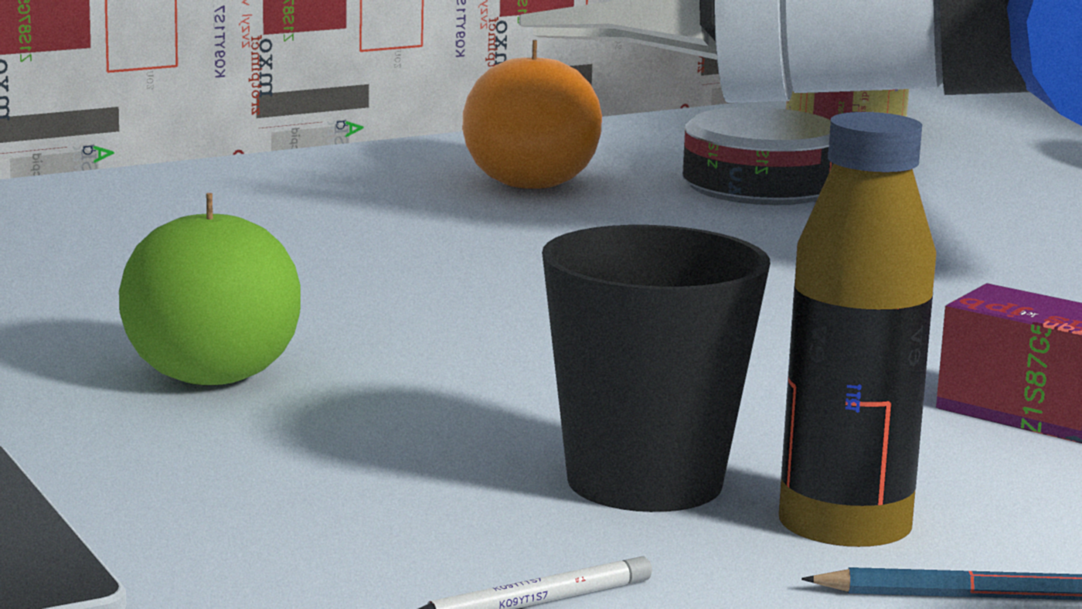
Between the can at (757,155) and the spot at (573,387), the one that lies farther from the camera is the can at (757,155).
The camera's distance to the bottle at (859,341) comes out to 0.75 meters.
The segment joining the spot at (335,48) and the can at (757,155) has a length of 0.45 meters.
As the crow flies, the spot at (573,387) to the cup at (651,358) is 0.03 meters.
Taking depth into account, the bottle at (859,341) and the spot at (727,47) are 0.29 meters apart.
